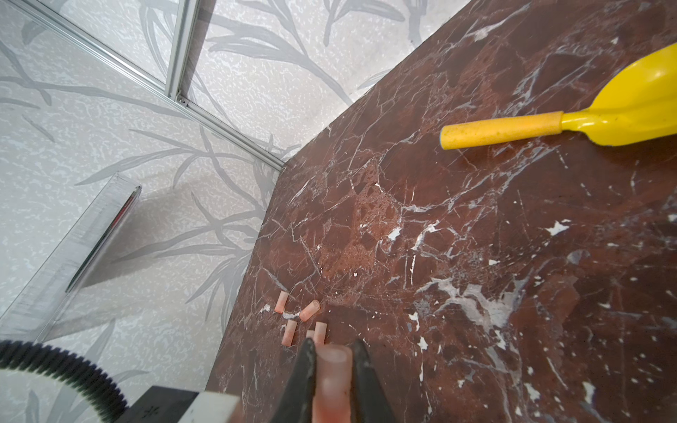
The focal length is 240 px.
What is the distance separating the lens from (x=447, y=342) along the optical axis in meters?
0.210

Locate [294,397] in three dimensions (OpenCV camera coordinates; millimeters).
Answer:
(-10, 47, 65)

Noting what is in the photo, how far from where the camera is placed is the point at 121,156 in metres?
0.649

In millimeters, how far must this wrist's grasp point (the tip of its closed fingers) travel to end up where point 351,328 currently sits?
228

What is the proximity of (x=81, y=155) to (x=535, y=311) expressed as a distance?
0.908m

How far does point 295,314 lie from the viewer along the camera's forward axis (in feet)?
1.359

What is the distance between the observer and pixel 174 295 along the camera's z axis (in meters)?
0.655

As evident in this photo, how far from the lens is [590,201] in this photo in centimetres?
17.4

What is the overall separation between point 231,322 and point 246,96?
604mm

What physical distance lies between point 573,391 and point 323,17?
24.35 inches

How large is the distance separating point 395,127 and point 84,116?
2.584 ft

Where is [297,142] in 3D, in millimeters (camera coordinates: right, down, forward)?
(-111, -229, 822)

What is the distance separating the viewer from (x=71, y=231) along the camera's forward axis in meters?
0.480

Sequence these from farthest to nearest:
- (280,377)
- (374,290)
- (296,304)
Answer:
(296,304)
(280,377)
(374,290)

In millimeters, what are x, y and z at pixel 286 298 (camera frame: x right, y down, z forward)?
(-84, 153, 457)

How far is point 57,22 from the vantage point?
605 mm

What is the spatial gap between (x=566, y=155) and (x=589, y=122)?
0.99 inches

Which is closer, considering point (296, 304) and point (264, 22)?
point (296, 304)

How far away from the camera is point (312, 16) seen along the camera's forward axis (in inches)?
19.62

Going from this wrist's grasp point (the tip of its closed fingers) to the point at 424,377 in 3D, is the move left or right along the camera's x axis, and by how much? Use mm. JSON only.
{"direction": "right", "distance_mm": 86}

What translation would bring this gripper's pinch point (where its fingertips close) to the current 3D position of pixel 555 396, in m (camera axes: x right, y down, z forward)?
(0.144, 0.057, 0.055)

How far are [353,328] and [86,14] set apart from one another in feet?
3.025

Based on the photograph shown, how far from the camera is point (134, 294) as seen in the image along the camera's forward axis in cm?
60.5

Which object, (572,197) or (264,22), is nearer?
(572,197)

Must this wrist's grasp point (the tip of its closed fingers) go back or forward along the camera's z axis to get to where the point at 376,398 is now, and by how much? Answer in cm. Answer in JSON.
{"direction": "back", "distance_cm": 3.0}

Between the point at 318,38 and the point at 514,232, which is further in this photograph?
the point at 318,38

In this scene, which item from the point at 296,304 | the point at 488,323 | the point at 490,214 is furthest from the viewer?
the point at 296,304
